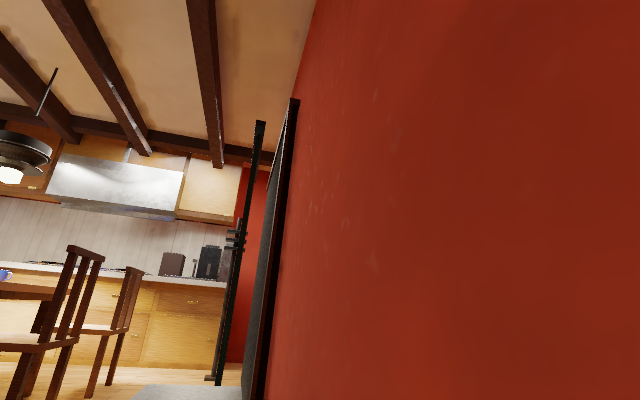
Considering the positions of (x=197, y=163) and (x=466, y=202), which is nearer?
(x=466, y=202)

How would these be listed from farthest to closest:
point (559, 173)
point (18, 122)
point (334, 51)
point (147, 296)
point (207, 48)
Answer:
point (18, 122) → point (147, 296) → point (207, 48) → point (334, 51) → point (559, 173)

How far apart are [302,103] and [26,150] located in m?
2.53

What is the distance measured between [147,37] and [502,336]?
3.41 metres

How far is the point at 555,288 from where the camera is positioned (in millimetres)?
235

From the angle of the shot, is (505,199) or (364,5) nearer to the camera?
(505,199)

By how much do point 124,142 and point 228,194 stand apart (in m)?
1.62

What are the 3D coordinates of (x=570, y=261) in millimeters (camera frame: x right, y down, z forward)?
(180, 44, 227)

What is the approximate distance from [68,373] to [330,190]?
3.58m

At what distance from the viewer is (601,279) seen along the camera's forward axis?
0.21m

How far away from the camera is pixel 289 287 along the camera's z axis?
4.793 feet

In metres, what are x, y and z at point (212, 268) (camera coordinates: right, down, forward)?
(-1.396, 0.889, 4.088)

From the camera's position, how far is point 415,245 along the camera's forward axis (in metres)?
0.44

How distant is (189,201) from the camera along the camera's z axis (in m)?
4.43

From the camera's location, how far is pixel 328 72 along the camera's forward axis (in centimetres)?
134.0

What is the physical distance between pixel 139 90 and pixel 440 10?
386.8 centimetres

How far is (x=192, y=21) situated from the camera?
226.5 cm

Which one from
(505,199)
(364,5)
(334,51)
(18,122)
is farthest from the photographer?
(18,122)

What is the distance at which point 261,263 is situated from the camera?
113.23 inches

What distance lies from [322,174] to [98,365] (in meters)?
2.50

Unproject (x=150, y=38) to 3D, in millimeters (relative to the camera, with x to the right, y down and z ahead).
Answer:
(-1509, -1437, 2802)

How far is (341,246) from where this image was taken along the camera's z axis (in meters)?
0.77

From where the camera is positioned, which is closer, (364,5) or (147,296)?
(364,5)
